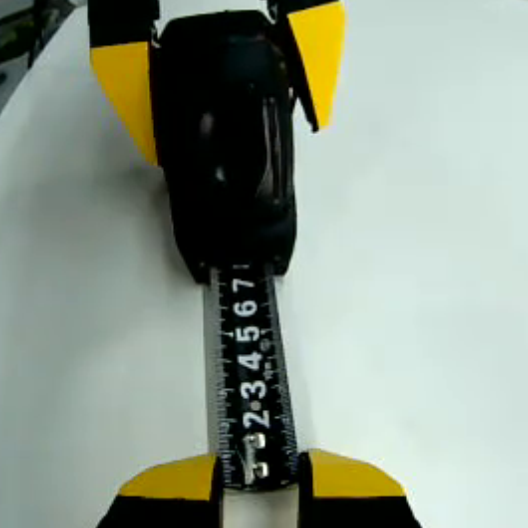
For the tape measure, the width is 24mm.
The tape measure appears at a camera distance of 118mm.
